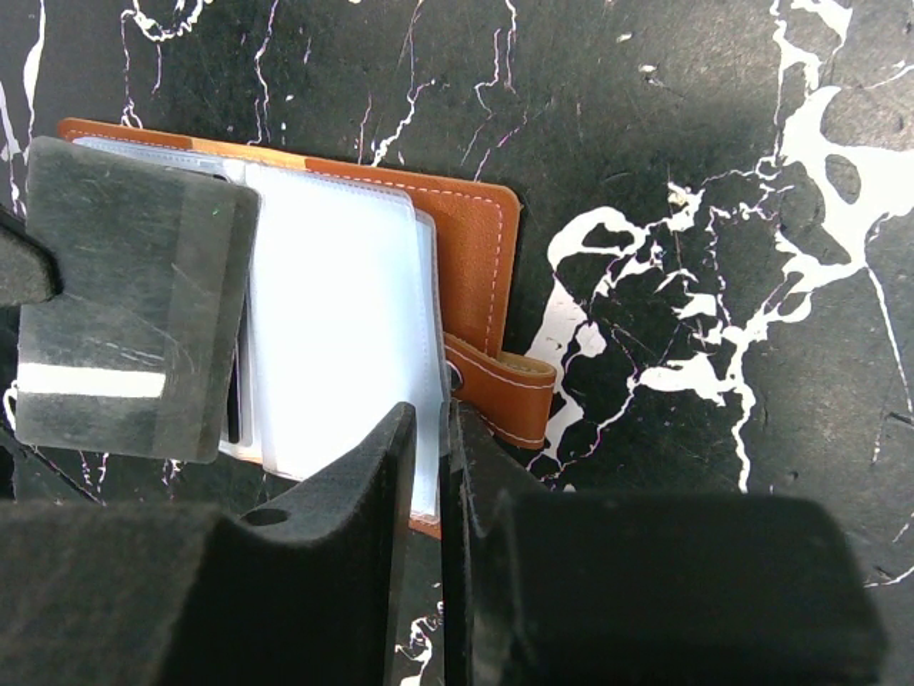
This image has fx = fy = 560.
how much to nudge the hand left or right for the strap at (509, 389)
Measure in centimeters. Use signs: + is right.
+2.1
